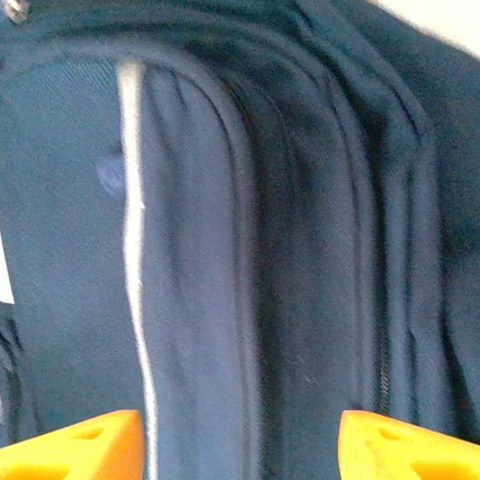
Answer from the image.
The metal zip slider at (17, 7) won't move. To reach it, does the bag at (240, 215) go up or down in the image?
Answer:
up
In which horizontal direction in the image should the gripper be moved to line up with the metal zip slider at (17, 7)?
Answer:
left
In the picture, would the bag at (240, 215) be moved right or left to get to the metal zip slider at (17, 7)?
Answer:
left
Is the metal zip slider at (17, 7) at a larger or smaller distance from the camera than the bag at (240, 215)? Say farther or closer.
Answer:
farther
